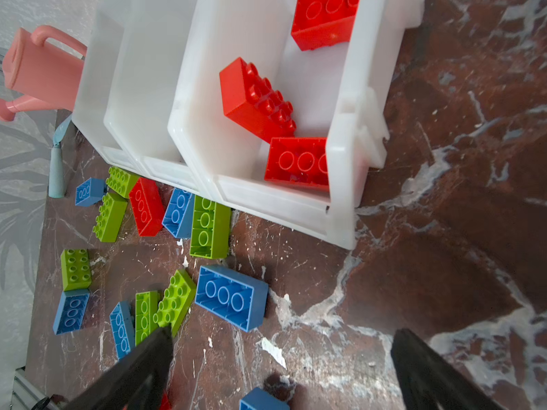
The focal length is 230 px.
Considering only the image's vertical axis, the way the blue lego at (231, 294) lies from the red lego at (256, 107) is down.
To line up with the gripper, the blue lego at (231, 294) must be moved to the right in this image.
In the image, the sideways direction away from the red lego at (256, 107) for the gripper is right.
